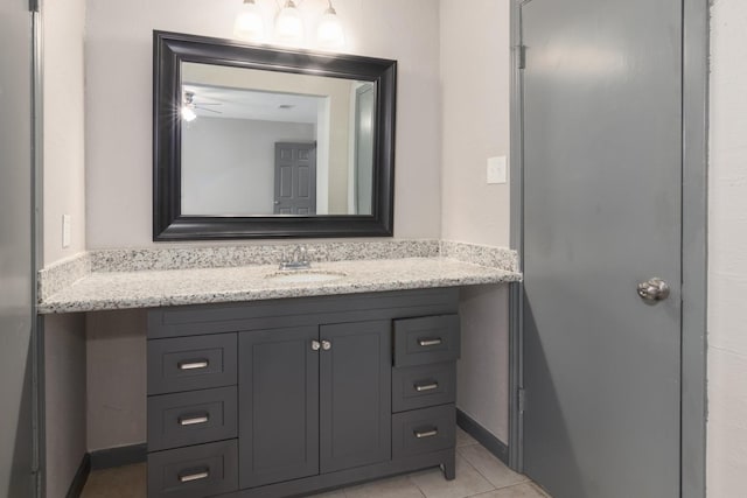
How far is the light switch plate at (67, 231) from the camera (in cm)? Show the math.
Endpoints: (66, 214), (66, 248)
True span ≈ 11.6 cm
Apparent span = 248 - 214 = 34 px
Focal length ≈ 470 px
Distance = focal length * true span / apparent span = 470 * 11.6 / 34 = 160.4 cm
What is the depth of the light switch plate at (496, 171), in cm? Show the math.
Endpoints: (496, 156), (496, 184)
True span ≈ 12.0 cm
Apparent span = 184 - 156 = 28 px
Distance = focal length * true span / apparent span = 470 * 12.0 / 28 = 201.4 cm
